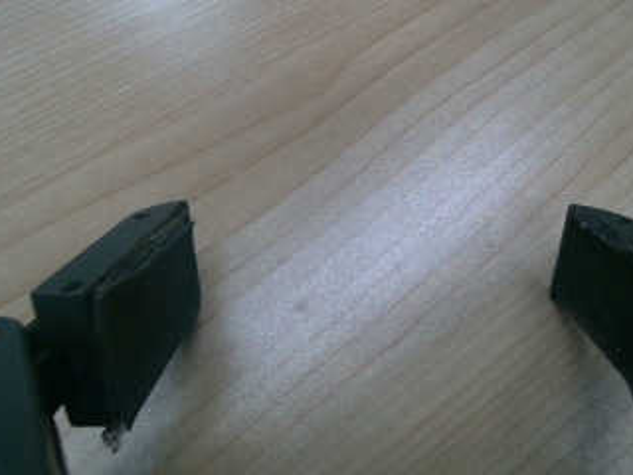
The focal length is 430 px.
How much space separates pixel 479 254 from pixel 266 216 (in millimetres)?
55

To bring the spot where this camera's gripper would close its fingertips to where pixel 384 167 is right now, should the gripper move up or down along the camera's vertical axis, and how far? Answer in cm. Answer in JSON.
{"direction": "up", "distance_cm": 2.5}

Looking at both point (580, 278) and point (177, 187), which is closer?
point (580, 278)

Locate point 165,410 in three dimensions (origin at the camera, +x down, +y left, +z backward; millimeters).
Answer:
(37, 32, -93)

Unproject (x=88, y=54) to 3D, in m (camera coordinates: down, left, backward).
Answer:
(-0.056, 0.070, -0.135)

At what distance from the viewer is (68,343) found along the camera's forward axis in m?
0.063

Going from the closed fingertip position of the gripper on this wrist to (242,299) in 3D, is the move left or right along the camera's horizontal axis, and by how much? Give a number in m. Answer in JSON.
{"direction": "left", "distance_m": 0.036}

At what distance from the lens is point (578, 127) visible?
0.118 metres

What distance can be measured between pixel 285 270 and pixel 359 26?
0.085 m

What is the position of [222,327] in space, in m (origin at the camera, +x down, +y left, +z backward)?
(0.021, 0.021, -0.100)

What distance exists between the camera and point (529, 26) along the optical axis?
0.133 meters

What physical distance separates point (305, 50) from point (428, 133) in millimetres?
47

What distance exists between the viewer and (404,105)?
0.123m

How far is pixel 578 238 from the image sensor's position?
83 mm

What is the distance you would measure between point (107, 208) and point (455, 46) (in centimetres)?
11.2

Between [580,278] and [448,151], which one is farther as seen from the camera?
[448,151]

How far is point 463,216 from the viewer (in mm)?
109

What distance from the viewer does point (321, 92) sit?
126 millimetres

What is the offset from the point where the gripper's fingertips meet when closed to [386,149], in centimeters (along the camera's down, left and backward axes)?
(-3.1, -0.1, -0.6)

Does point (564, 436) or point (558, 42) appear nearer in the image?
point (564, 436)

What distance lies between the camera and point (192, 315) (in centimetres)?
9.8

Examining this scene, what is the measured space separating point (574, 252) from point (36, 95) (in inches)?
5.83

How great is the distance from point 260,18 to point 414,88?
0.056 m

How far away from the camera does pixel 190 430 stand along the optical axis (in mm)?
91

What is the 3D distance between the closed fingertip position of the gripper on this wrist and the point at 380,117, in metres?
0.042
